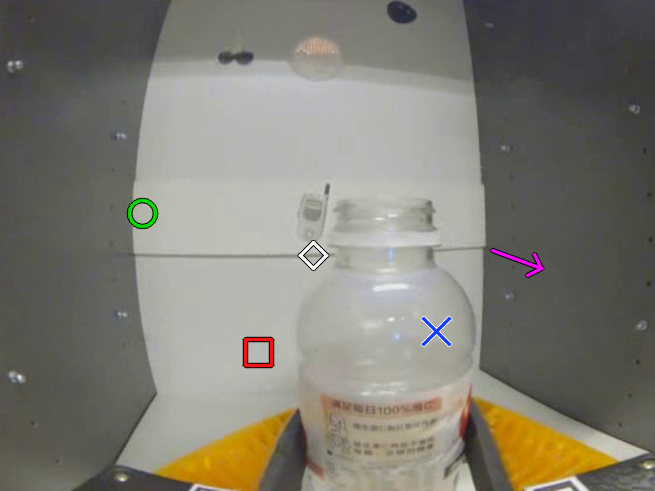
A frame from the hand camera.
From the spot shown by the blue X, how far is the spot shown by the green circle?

Around 31.8 centimeters

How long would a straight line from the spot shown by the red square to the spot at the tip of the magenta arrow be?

Around 28.3 centimeters

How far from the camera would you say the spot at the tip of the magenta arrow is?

Around 30.5 centimeters

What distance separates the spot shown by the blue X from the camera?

Around 10.7 centimeters

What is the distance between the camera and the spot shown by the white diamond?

Around 36.5 centimeters

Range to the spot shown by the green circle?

Around 33.6 centimeters

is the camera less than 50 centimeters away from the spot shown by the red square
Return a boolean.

True

